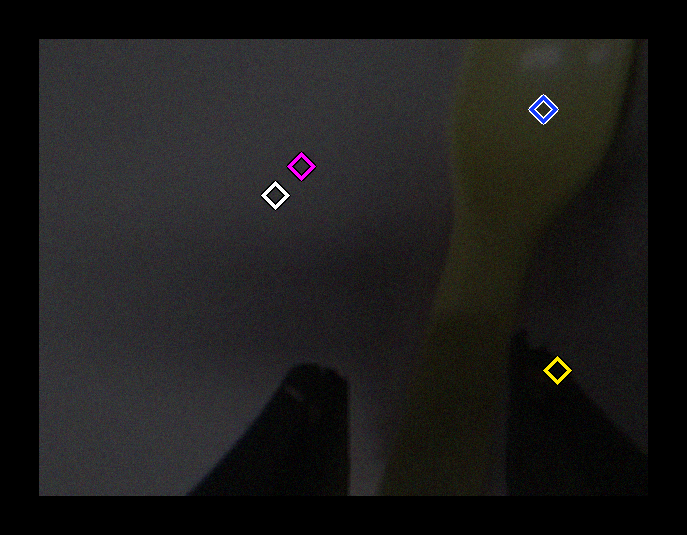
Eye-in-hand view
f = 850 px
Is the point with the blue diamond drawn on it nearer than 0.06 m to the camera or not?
no

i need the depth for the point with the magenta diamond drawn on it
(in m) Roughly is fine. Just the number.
0.14

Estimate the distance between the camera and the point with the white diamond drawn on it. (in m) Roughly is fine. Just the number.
0.15

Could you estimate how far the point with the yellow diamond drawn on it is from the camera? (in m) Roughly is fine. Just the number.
0.11

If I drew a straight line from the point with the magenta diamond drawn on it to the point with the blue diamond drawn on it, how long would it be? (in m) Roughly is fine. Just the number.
0.04

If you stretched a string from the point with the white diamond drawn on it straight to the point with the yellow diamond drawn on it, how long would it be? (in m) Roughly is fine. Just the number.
0.06

